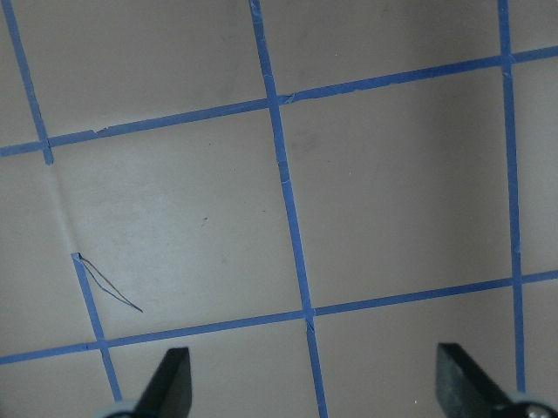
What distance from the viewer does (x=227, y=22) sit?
0.401 meters

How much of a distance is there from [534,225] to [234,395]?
1.316 feet

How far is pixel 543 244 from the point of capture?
44.8cm

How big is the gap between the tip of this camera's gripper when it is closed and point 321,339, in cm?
33.2

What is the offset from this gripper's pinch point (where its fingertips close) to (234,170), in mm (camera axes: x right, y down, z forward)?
(-65, -99, 273)

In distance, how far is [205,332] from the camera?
47.4 cm

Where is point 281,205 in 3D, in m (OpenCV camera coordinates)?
(-0.003, 0.000, 0.441)

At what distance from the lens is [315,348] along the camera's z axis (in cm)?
47.8

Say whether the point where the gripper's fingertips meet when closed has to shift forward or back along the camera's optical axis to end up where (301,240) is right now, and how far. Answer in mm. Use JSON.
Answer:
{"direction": "forward", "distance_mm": 290}

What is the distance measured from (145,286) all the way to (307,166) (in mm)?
230

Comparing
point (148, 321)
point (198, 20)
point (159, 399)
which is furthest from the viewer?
point (148, 321)

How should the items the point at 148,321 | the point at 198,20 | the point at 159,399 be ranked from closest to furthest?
the point at 159,399 → the point at 198,20 → the point at 148,321

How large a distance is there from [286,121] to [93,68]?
0.204 m

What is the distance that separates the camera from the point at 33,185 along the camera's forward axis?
437mm

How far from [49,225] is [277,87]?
293 mm

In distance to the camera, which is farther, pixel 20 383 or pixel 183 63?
pixel 20 383

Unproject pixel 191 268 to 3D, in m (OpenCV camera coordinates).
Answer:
(-0.105, 0.071, 0.457)

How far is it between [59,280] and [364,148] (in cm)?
37.3

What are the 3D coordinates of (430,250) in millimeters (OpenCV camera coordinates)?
(163, 49, 451)

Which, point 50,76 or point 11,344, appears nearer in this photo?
point 50,76

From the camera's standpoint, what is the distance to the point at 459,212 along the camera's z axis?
0.441 meters

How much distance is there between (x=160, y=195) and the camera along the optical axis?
0.439 m

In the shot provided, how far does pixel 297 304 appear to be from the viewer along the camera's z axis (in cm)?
46.6

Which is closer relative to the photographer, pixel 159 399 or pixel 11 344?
pixel 159 399

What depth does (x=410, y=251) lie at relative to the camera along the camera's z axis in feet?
1.480

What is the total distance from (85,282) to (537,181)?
0.514 metres

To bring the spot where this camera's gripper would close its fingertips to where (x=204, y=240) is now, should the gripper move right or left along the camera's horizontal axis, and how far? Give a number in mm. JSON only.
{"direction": "left", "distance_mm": 100}
